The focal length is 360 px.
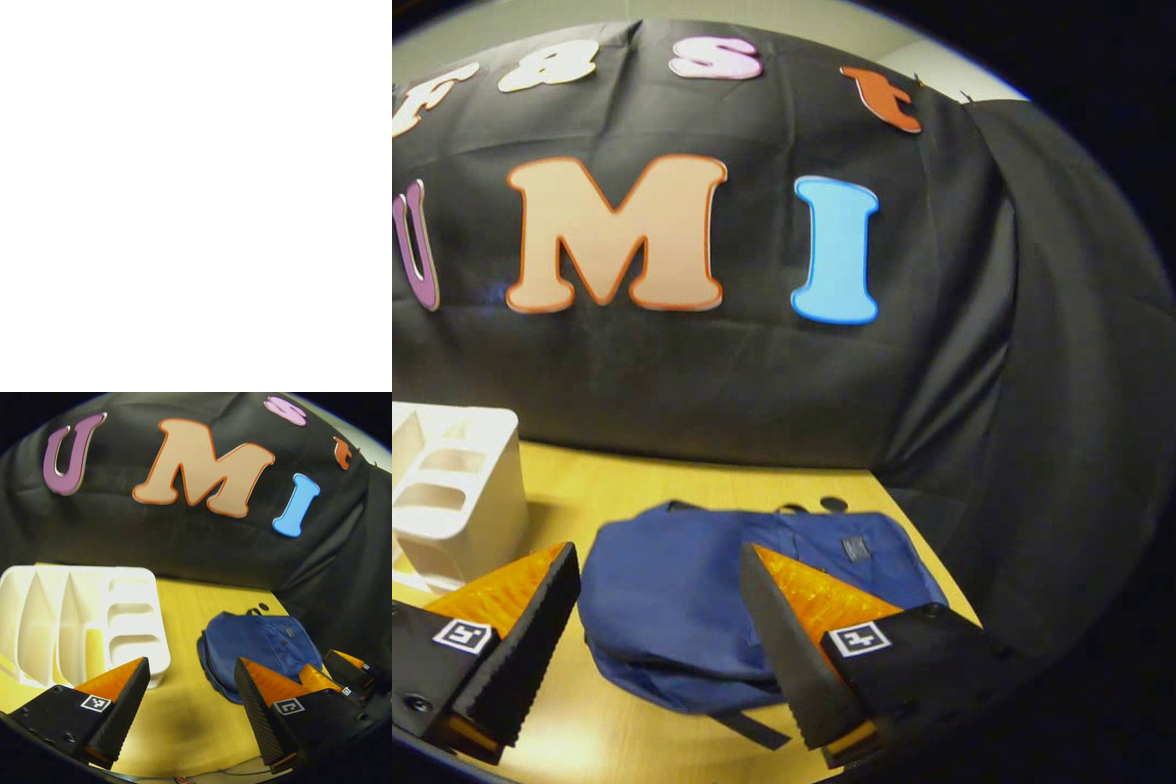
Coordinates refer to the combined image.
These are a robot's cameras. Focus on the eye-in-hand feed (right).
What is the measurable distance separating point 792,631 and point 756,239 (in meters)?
0.591

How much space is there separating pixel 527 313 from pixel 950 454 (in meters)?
0.967

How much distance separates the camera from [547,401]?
0.530 metres

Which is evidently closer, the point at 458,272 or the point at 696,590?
the point at 696,590

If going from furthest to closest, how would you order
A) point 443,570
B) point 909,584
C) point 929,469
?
point 929,469
point 909,584
point 443,570

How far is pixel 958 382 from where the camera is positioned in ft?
2.411

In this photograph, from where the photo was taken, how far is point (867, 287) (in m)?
0.619

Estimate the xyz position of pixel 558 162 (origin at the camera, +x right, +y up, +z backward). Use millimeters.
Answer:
(-338, 468, -384)

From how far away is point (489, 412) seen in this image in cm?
31.5

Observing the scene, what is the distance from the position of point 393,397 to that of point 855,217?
106.4 cm

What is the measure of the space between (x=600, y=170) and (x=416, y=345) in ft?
1.768

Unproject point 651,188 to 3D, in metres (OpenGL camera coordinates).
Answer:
(-0.185, 0.385, -0.455)

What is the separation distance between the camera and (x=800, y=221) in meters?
0.553

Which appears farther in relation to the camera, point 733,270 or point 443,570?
point 733,270

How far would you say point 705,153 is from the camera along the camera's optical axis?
467mm

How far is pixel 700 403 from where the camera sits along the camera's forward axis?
607 millimetres

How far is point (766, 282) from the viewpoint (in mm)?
567
